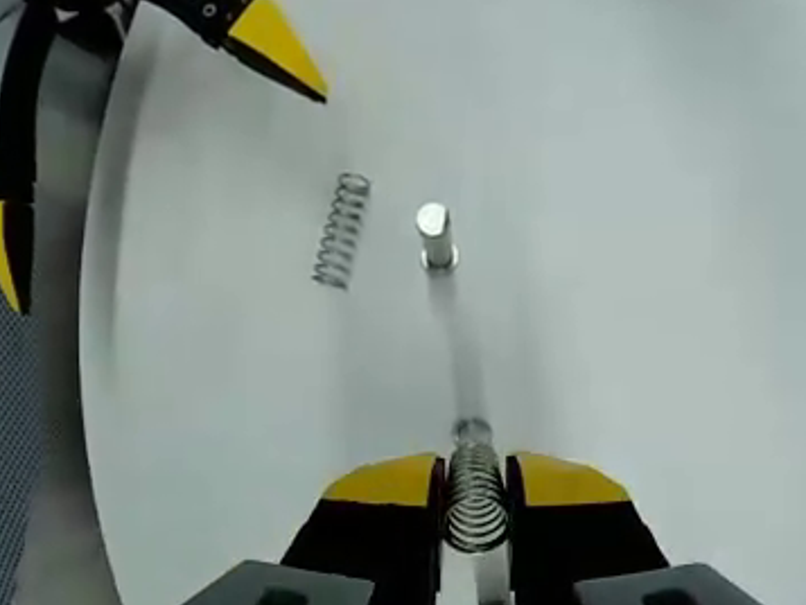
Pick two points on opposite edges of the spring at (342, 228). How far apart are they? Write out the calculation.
Actual size ≈ 5.3 cm
Opposite edges: (329, 284), (356, 175)
Size in the image = √((356 − 329)² + (284 − 175)²) = 112 px
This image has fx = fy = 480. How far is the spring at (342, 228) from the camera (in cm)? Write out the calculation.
Distance = focal length × actual size / size in the image = 480 × 5.3 / 112 = 22.7 cm
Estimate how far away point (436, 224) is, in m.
0.160
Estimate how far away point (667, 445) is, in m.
0.190
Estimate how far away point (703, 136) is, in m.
0.230
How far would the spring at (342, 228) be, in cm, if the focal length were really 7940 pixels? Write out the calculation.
Distance = focal length × actual size / size in the image = 7940 × 5.3 / 112 = 375.7 cm
